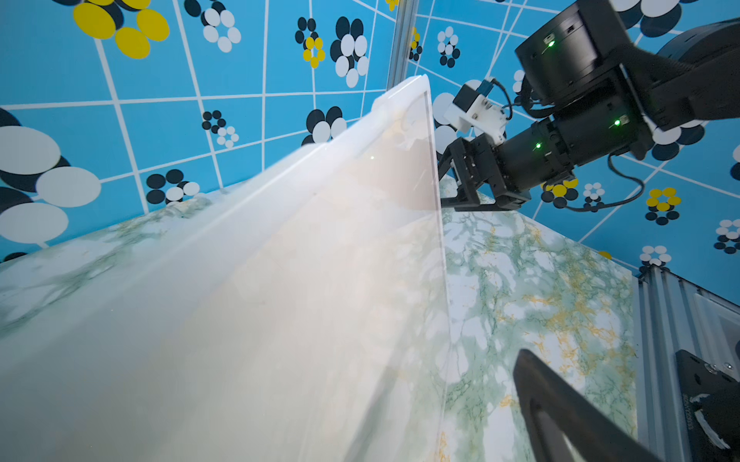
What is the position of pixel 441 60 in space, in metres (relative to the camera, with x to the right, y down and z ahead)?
(0.147, -0.368, 0.648)

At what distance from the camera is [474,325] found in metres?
0.377

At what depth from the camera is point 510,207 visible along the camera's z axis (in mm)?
311

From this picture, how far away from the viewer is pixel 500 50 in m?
0.567

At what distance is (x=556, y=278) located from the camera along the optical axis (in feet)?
1.575

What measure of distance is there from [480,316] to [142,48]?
586mm

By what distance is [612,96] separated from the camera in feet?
0.707

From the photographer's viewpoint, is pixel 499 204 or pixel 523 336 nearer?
pixel 499 204

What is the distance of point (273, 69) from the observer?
1.587 feet

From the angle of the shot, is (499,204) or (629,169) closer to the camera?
(499,204)

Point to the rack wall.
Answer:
(280, 280)

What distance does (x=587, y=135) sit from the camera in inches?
9.02

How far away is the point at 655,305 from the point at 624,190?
21.5cm

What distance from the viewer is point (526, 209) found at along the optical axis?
0.666 metres

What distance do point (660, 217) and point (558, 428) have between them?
68.4 cm

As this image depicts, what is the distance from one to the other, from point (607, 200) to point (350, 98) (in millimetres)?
633

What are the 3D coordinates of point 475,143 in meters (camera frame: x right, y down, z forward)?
(0.097, -0.072, 0.270)
